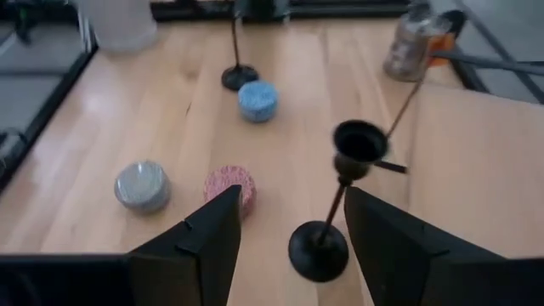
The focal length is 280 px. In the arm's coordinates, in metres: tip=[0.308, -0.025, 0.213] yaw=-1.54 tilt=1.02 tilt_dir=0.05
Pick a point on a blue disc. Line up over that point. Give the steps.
Blue disc: at (257, 93)
Spot straight below the gripper: (288, 303)
Gap right in the picture ≈ -0.038 m
Gap up in the picture ≈ 0.282 m
Picture right, in the arm's axes = (cos(yaw), sin(yaw)) = (cos(-1.54), sin(-1.54)) = (0.031, -1.000)
Picture up, in the arm's axes = (-sin(yaw), cos(yaw)) = (1.000, 0.031)
Move = gap right × picture right + gap up × picture up = -0.038 × (0.031, -1.000) + 0.282 × (1.000, 0.031) = (0.281, 0.047) m
Goal = tip + move = (0.308, -0.025) + (0.281, 0.047) = (0.589, 0.022) m
Distance to move = √(0.281² + 0.047²) = 0.285 m
Lined up before moving (within 0.02 m)? 0.285 ≥ 0.02, so no
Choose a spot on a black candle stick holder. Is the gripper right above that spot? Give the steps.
Black candle stick holder: at (318, 245)
Spot straight below the gripper: (288, 303)
Gap right in the picture ≈ 0.036 m
Gap up in the picture ≈ 0.056 m
Picture right, in the arm's axes = (cos(yaw), sin(yaw)) = (cos(-1.54), sin(-1.54)) = (0.031, -1.000)
Picture up, in the arm's axes = (-sin(yaw), cos(yaw)) = (1.000, 0.031)
Move = gap right × picture right + gap up × picture up = 0.036 × (0.031, -1.000) + 0.056 × (1.000, 0.031) = (0.057, -0.034) m
Goal = tip + move = (0.308, -0.025) + (0.057, -0.034) = (0.365, -0.059) m
Distance to move = √(0.057² + (-0.034)²) = 0.066 m
Lined up (within 0.02 m)? 0.066 ≥ 0.02, so no
